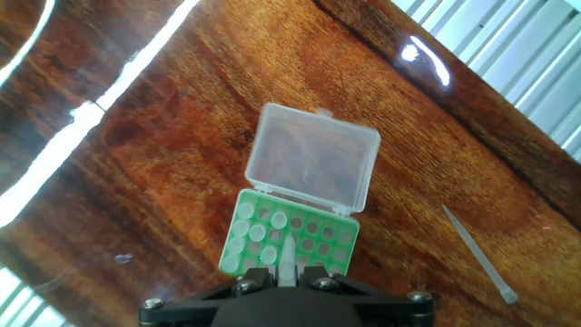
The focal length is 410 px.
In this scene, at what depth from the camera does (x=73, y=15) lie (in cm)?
58.2

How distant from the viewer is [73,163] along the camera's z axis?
588 mm

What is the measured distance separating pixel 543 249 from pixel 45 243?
69.6cm

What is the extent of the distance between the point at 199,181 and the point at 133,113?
0.133 metres

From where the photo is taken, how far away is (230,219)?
1.902 ft

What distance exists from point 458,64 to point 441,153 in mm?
124

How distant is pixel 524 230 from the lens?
563mm

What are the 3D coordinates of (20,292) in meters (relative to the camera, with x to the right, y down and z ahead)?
(-0.394, 0.191, 0.593)

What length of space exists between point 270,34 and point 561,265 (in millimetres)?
510

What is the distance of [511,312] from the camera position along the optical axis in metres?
0.565

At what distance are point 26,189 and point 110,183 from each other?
0.401 ft

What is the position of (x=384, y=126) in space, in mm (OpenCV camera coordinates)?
(126, -46, 568)

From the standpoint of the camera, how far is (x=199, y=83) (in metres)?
0.578

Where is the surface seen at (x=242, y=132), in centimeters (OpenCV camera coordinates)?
(-7.1, -3.9, 57.7)

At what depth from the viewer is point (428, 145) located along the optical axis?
566mm

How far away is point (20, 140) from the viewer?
59.0cm

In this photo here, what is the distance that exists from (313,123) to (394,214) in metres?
0.187

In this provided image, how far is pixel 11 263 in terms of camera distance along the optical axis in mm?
593
